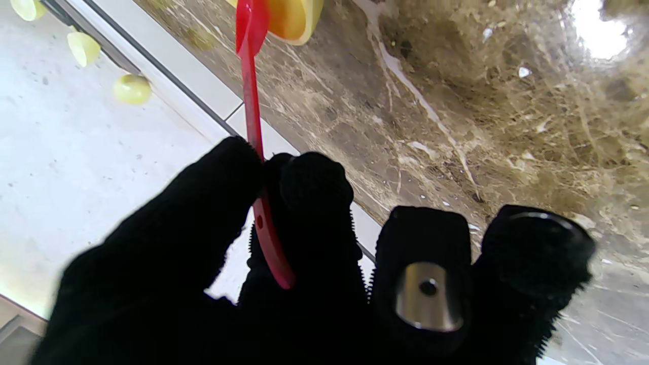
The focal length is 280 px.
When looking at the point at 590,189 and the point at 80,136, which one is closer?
the point at 590,189

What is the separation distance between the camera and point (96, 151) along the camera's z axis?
14.64 inches

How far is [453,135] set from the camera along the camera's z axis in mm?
187

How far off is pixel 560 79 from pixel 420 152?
0.108m

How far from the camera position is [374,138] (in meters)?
0.247

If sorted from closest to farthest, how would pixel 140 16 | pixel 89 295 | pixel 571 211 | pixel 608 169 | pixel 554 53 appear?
pixel 89 295
pixel 554 53
pixel 608 169
pixel 571 211
pixel 140 16

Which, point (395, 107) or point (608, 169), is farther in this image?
point (395, 107)

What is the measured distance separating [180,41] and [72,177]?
229 mm

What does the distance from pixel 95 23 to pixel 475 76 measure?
0.495 meters

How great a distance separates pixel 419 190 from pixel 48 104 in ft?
1.585

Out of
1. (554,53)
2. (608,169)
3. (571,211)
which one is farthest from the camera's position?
(571,211)

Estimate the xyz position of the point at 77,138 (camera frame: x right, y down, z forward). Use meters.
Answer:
(-0.336, -0.065, 0.367)

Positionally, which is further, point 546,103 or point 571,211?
point 571,211

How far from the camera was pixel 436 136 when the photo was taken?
0.197 m

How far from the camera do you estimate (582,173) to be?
5.88 inches

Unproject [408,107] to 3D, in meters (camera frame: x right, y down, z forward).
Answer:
(0.056, -0.055, 0.191)

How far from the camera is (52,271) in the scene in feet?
1.131

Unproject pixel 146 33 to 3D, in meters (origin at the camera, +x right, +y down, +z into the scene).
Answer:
(-0.248, -0.209, 0.373)

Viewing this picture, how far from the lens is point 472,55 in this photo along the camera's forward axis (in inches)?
5.37

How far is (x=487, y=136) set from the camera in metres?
0.170

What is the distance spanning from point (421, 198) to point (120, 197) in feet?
1.269

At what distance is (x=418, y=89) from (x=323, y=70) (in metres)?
0.079

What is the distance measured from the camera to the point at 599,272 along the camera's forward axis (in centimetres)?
20.4
